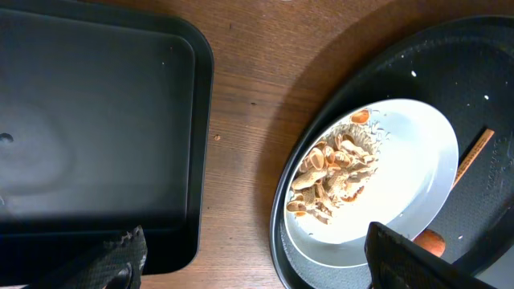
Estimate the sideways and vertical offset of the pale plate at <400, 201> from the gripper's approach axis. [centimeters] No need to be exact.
16 centimetres to the right, 11 centimetres down.
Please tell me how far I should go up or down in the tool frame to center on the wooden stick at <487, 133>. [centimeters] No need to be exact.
4 centimetres down.
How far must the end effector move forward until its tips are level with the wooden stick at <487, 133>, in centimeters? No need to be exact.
Approx. 19 centimetres.
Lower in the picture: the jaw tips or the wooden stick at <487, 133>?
The jaw tips.
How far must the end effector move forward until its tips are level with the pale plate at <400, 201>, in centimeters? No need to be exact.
Approx. 16 centimetres.
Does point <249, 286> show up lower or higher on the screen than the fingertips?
Lower.
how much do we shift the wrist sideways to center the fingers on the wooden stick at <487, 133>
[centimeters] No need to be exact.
25 centimetres to the right.
